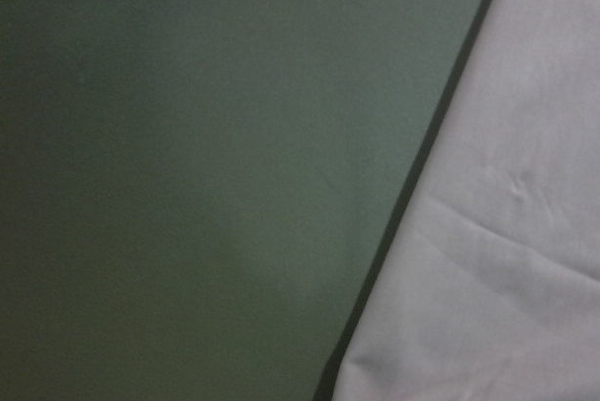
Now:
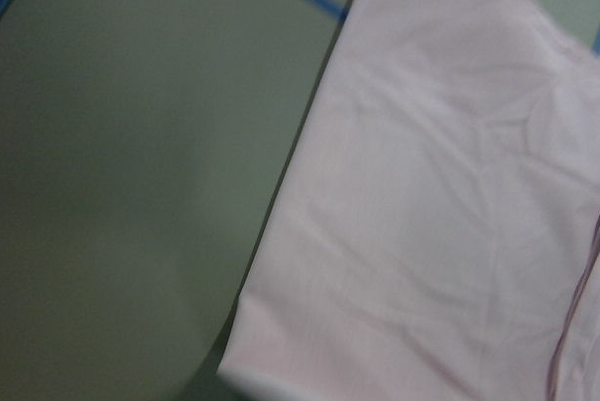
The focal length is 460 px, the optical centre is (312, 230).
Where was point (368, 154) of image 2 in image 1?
out of view
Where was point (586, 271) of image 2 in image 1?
out of view
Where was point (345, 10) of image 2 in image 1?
out of view
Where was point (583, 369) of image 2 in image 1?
out of view
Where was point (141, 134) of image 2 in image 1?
out of view
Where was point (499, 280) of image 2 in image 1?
out of view
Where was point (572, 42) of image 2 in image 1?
out of view
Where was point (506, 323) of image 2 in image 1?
out of view
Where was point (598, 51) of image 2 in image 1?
out of view
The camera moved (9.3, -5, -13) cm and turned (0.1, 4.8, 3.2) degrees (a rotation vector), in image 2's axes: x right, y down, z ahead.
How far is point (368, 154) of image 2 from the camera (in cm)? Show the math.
In image 1: out of view, so can't triangulate
Estimated depth ≈ 33.4 cm
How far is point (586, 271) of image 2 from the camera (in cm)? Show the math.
In image 1: out of view, so can't triangulate
Estimated depth ≈ 38.1 cm
